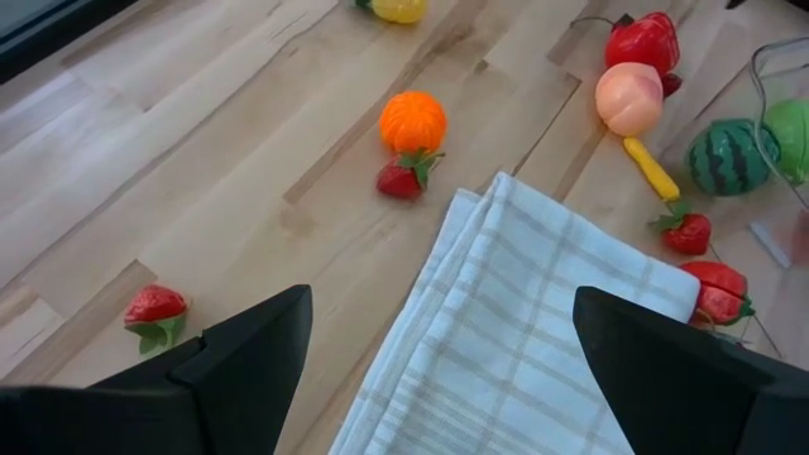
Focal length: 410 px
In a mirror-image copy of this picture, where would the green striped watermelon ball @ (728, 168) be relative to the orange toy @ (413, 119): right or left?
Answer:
left
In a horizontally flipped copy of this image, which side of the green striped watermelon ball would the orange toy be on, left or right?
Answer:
right
